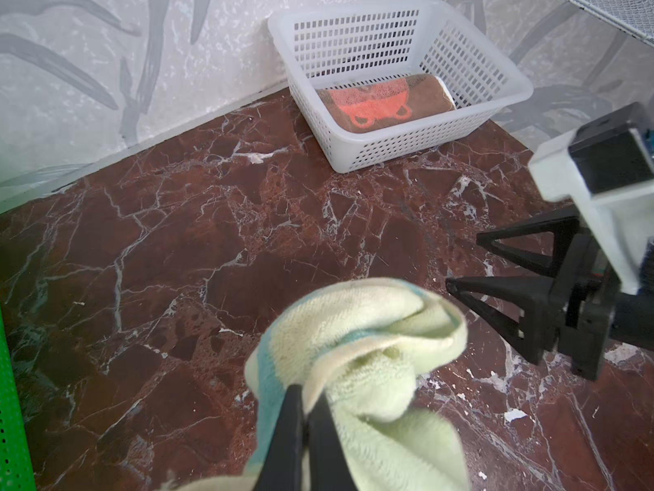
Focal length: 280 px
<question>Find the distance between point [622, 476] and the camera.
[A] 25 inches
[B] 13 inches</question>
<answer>B</answer>
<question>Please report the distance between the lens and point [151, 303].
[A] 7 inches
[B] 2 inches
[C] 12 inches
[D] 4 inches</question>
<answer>C</answer>
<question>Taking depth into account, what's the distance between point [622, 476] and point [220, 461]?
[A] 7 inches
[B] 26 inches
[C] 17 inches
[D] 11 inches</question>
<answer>C</answer>
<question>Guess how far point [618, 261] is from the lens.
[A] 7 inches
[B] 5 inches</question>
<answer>A</answer>
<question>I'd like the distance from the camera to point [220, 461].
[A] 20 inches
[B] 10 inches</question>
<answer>B</answer>
